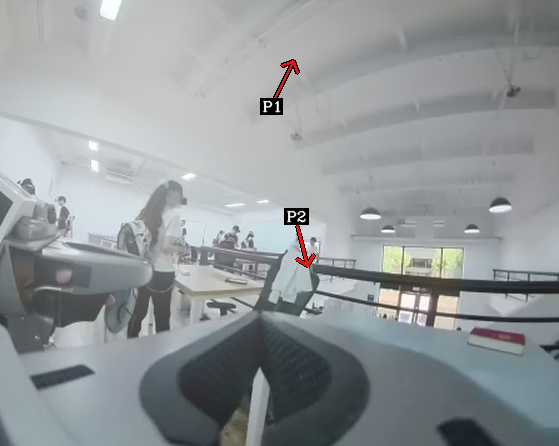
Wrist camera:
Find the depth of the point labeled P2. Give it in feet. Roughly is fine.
5 ft

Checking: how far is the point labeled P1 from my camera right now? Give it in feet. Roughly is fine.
7 ft

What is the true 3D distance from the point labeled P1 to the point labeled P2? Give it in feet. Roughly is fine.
9 ft

